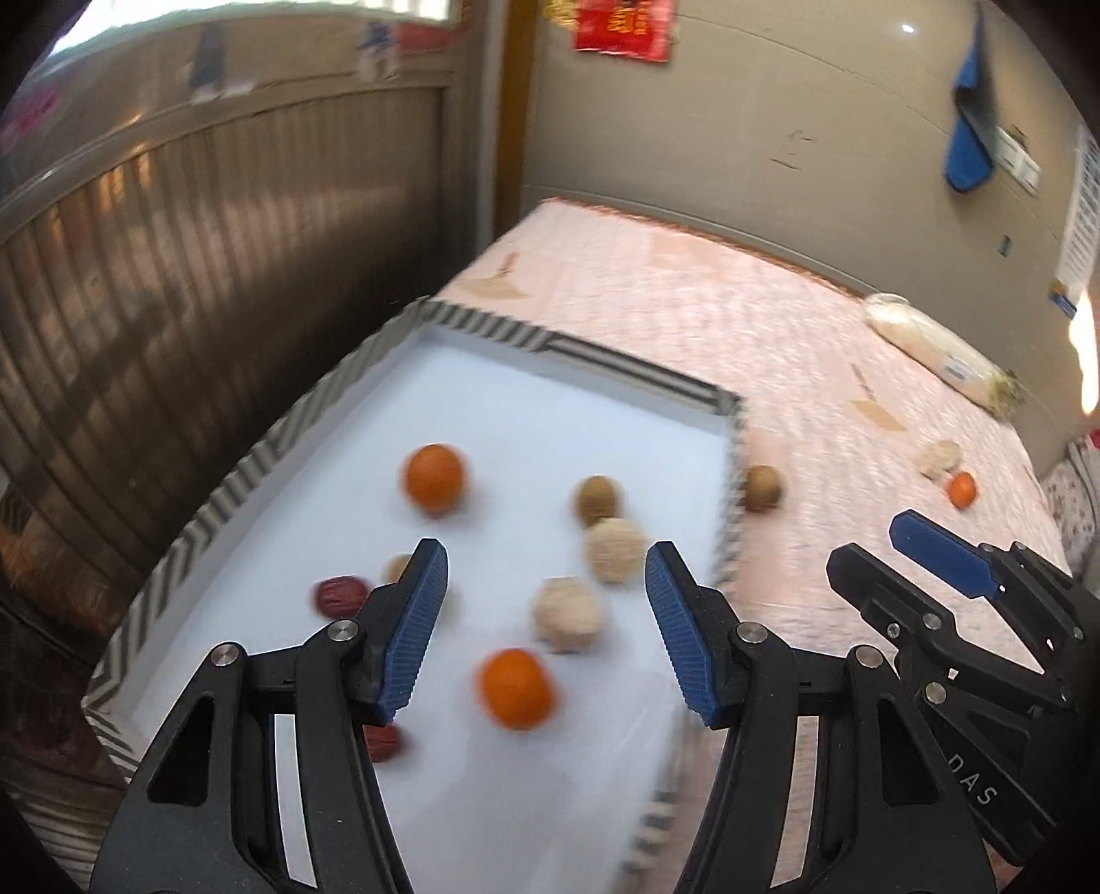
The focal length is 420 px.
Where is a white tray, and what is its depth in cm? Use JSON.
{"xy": [551, 802], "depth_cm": 12.1}
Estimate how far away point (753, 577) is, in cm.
19.6
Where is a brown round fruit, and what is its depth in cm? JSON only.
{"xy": [597, 494], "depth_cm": 19.5}
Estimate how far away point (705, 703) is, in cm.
6.4
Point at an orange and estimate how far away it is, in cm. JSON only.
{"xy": [513, 681], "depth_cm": 12.9}
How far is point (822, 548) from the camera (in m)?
0.210
